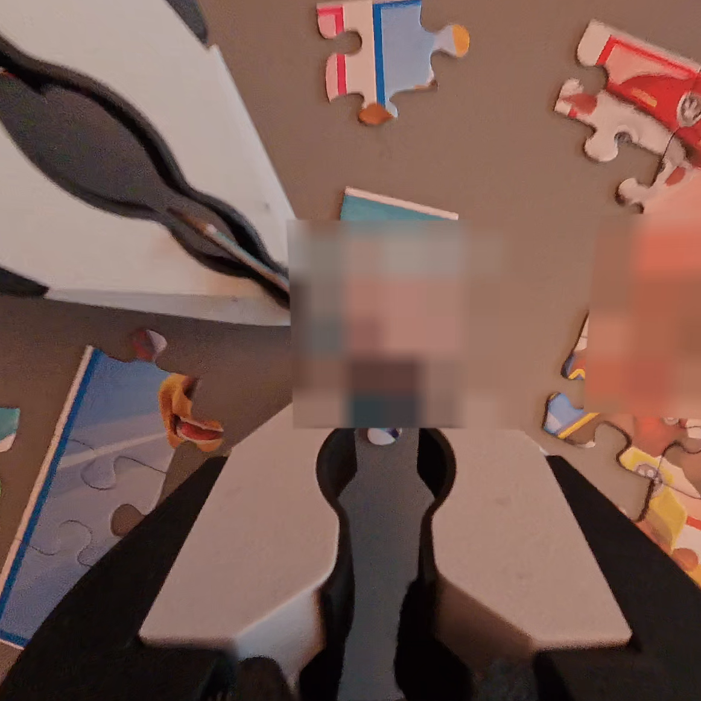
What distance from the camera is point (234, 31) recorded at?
18.5cm

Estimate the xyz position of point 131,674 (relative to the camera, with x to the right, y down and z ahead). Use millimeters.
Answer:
(-26, 40, 57)

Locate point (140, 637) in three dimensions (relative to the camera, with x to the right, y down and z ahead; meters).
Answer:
(-0.027, 0.038, 0.061)

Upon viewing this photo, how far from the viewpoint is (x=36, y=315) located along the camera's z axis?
0.568 ft

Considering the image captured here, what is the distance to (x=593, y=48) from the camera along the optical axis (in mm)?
171

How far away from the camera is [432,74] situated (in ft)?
0.575

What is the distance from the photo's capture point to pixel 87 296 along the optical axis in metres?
0.109

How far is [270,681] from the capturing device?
0.177ft

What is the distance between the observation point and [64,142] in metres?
0.184

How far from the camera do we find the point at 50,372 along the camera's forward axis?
169 mm

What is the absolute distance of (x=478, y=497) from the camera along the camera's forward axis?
0.264ft
